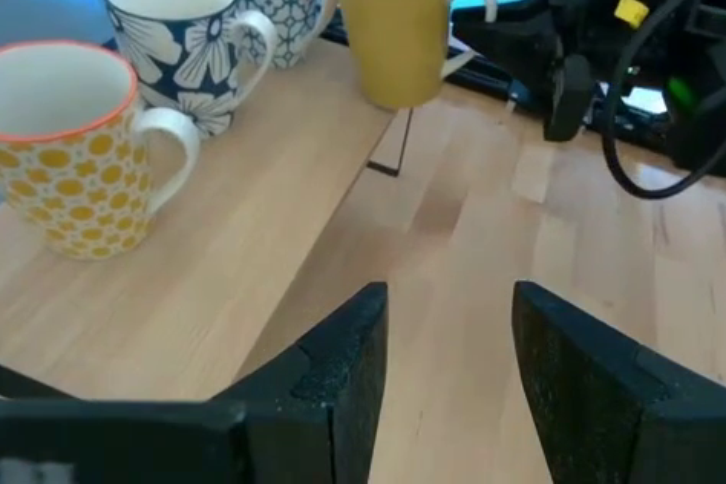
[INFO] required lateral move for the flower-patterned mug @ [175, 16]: Left
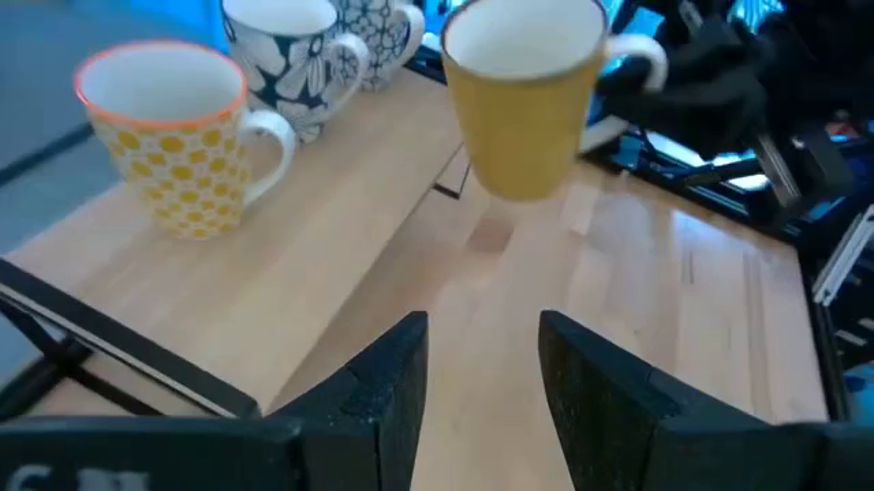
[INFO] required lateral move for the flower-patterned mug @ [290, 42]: Left
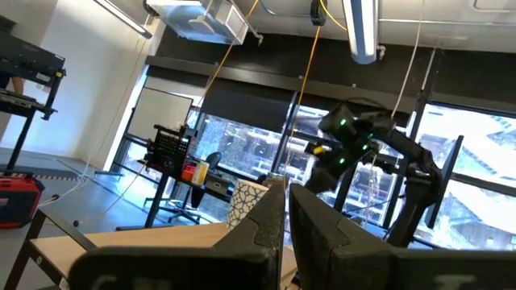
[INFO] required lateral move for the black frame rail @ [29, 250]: Left
